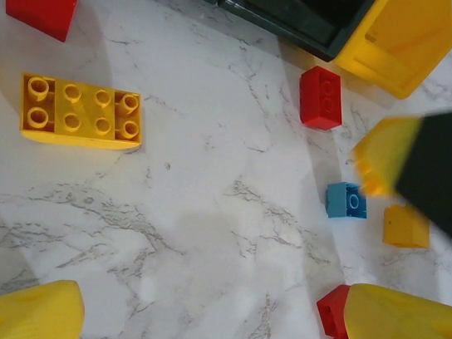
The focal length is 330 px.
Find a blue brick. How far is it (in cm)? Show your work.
Pixel: (346, 201)
Edge pixels: (326, 200), (366, 200)
Size in the image = 366 − 326 = 40 px
Actual size ≈ 3.7 cm
Depth = focal length × actual size / size in the image = 330 × 3.7 / 40 = 30.5 cm
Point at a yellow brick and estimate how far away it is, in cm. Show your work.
Pixel: (68, 112)
Edge pixels: (75, 145), (86, 84)
Size in the image = √((86 − 75)² + (145 − 84)²) = 62 px
Actual size ≈ 3.4 cm
Depth = focal length × actual size / size in the image = 330 × 3.4 / 62 = 18.1 cm
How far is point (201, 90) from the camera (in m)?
0.244
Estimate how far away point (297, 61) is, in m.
0.304
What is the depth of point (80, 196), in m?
0.191
